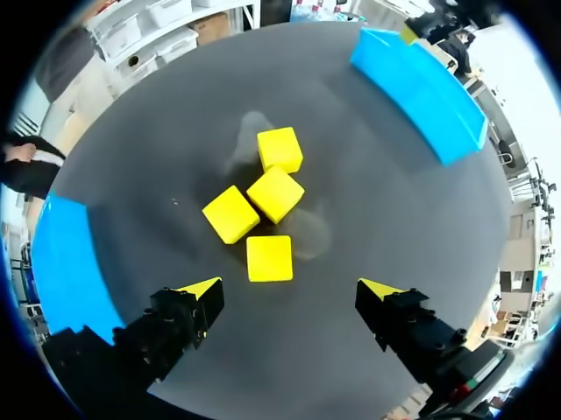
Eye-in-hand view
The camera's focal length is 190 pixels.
The camera is separated from the point at (361, 230) by sixteen centimetres.
The camera is separated from the point at (260, 289) by fourteen centimetres.
The camera is separated from the point at (257, 322) by fourteen centimetres.
